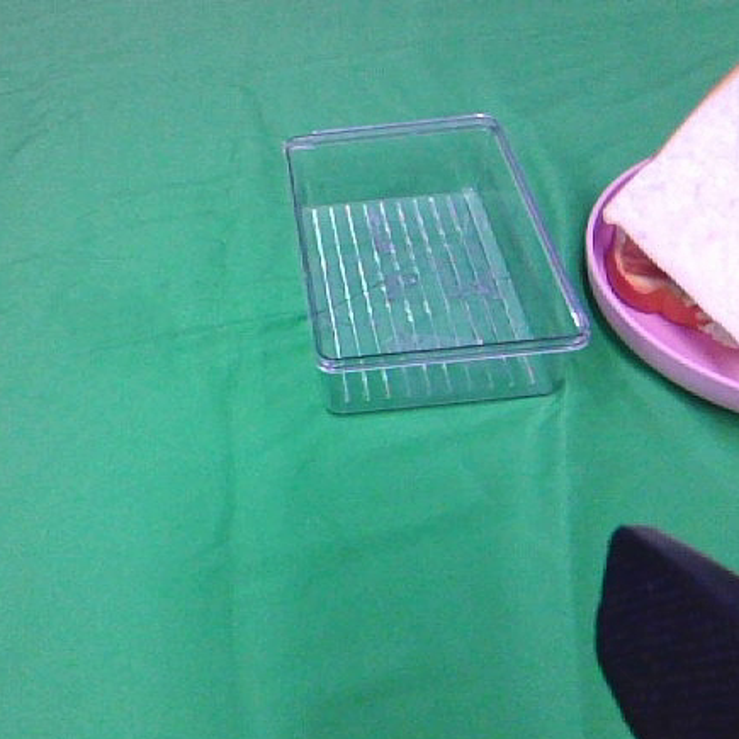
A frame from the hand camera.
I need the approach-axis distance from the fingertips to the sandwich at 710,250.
29.4 cm
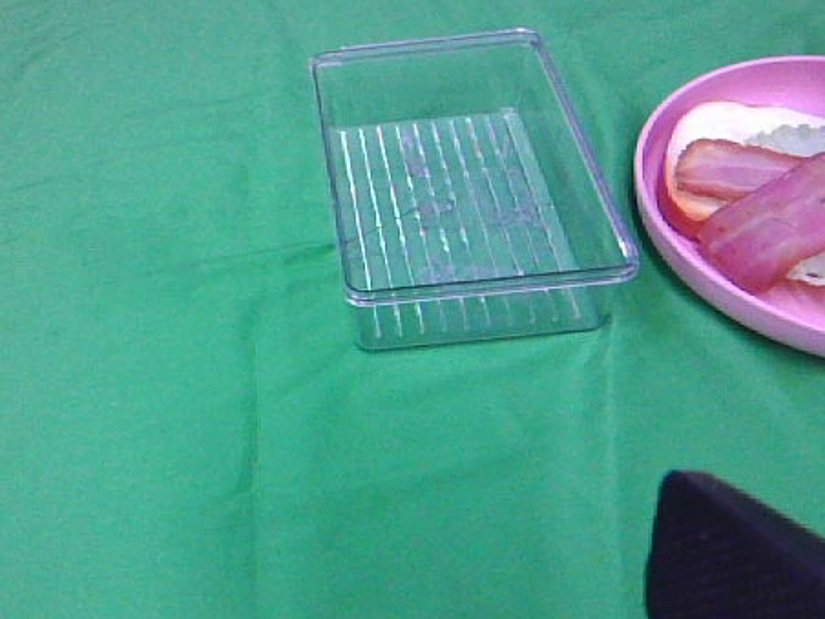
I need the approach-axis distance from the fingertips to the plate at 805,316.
29.2 cm
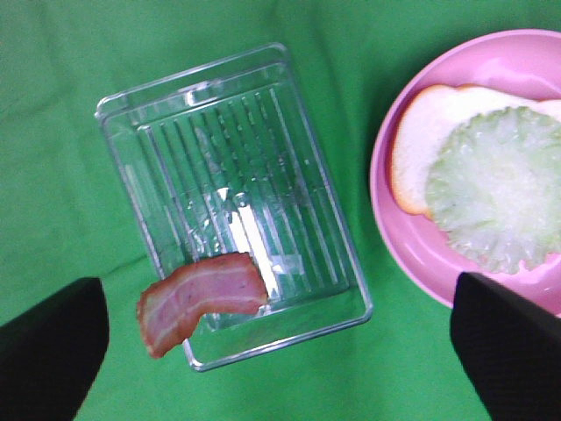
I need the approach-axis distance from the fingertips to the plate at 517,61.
21.9 cm
